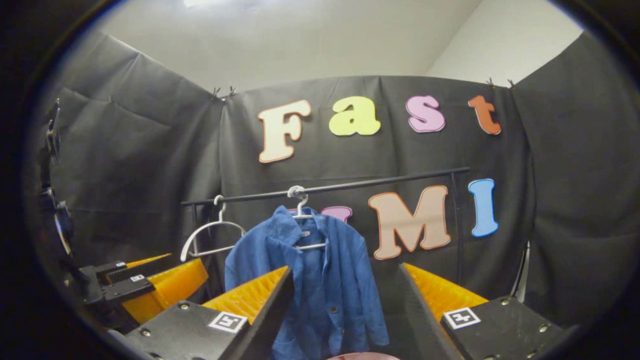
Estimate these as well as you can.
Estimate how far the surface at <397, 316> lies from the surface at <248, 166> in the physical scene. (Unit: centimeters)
104.7
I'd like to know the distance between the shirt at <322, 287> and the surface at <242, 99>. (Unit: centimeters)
113.2
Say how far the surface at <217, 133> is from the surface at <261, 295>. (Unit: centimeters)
110.7
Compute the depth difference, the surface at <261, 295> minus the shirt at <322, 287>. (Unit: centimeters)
-39.6
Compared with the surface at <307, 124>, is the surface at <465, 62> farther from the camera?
yes
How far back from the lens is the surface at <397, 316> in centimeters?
66.8
